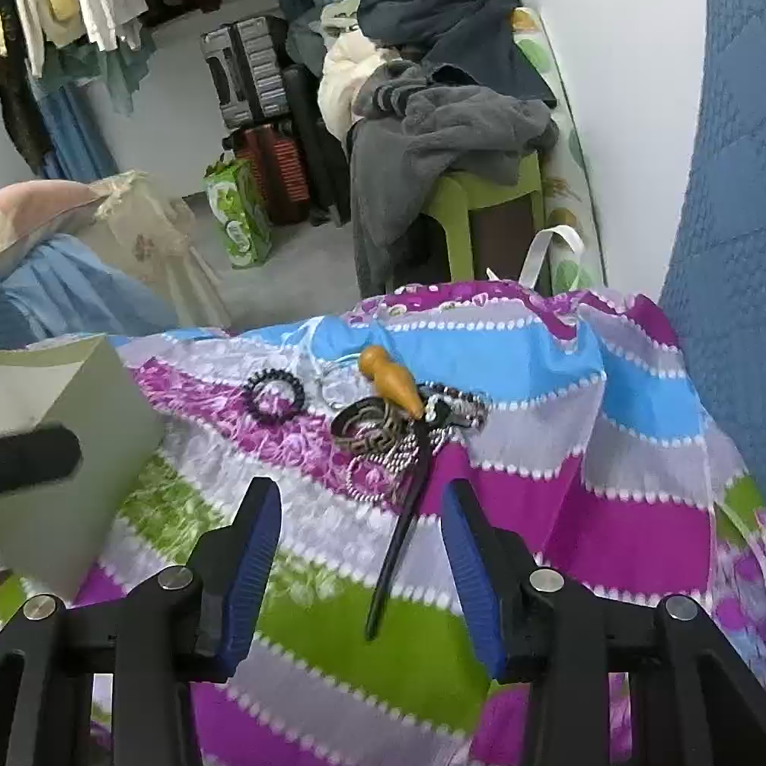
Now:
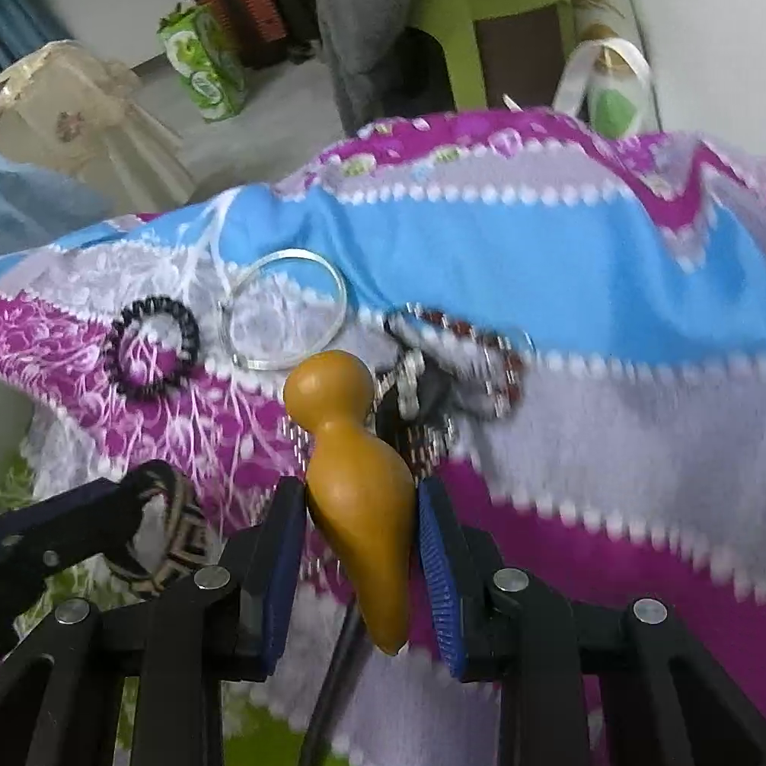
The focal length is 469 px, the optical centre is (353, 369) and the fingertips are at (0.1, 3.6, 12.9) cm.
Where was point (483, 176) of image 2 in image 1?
[468, 317]
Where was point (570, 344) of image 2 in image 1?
[510, 397]
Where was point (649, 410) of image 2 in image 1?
[548, 417]
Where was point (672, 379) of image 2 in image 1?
[556, 398]
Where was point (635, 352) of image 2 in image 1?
[539, 392]
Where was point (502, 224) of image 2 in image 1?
[476, 340]
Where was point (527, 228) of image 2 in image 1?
[488, 340]
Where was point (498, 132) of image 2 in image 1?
[477, 294]
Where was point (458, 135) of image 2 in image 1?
[455, 295]
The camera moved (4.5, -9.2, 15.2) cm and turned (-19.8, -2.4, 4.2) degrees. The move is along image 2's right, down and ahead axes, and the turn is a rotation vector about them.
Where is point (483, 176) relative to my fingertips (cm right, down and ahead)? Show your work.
Match in image 1: (468, 317)
Lens distortion: too large to triangulate
Depth ≈ 18.2 cm
Right of the camera ≈ 5.5 cm
Down from the camera ≈ -8.2 cm
From the fingertips = (right, down, depth) - fingertips = (5.5, -8.2, 18.2) - (0.1, 3.6, 12.9) = (5.4, -11.8, 5.3) cm
Between the fingers? no
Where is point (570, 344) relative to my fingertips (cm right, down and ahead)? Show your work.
Match in image 1: (510, 397)
Lens distortion: noticeable, but triangulation still works here
With the camera's turn undone = (510, 397) rotated by (19.8, 2.4, -4.2) degrees = (536, 217)
Disparity in y = 217 - 344 = -127 px
Pixels from centre = 217 - 369 = -152 px
Depth = (focal length * move down - pixels from centre * move ahead) / disparity = (469 * (-9.2) - (-152) * 15.2) / (-127) = (-4314.8 - (-2310.4)) / (-127) = -2004.4 / (-127) = 15.8 cm
Right of the camera ≈ 8.0 cm
Down from the camera ≈ -0.9 cm
From the fingertips = (right, down, depth) - fingertips = (8.0, -0.9, 15.8) - (0.1, 3.6, 12.9) = (7.9, -4.5, 2.9) cm
Between the fingers? no
